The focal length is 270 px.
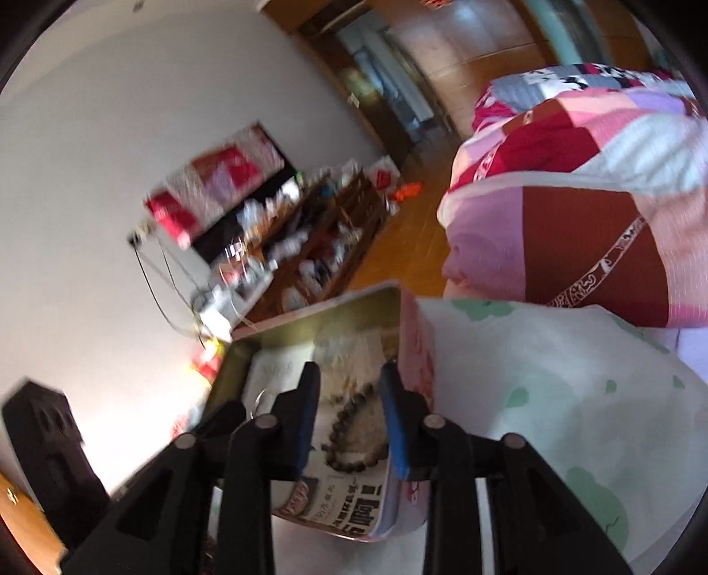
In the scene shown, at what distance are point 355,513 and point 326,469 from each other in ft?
0.140

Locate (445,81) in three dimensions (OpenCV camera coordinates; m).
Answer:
(0.951, -2.096, 1.804)

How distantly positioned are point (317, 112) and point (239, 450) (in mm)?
2640

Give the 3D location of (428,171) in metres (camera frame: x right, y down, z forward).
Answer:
(0.752, -1.179, 2.183)

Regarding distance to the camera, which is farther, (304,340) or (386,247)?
(386,247)

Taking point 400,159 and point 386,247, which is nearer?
point 386,247

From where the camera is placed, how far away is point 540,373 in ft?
0.380

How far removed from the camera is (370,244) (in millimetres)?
1710

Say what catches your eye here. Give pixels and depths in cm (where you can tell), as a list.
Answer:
- box [416,350]: 14.3 cm
- silver ring [259,397]
- bead bracelet [354,425]

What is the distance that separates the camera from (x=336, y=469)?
0.508ft

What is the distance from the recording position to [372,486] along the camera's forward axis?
5.24 inches

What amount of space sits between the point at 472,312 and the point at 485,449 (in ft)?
0.400

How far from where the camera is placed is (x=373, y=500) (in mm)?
125

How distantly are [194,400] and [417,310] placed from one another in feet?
5.061

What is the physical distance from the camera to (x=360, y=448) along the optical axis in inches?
6.13

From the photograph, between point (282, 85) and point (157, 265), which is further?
point (282, 85)

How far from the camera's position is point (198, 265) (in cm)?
134.9

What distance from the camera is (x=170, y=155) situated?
47.09 inches
